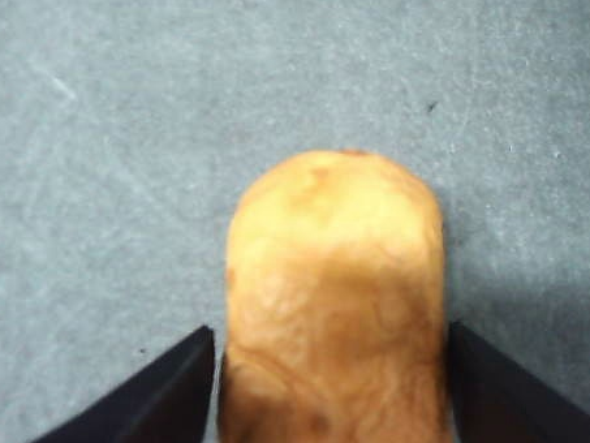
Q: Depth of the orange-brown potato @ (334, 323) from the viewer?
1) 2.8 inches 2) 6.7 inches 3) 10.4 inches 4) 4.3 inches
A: 4
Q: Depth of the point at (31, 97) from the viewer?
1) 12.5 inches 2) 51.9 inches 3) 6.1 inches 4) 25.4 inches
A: 3
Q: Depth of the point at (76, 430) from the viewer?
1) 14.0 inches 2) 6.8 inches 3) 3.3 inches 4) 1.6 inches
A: 3
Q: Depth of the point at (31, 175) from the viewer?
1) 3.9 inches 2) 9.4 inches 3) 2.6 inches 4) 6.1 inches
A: 4
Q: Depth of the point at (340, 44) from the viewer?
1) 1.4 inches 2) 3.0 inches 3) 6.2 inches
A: 3
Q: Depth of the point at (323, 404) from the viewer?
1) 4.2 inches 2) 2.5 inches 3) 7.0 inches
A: 1
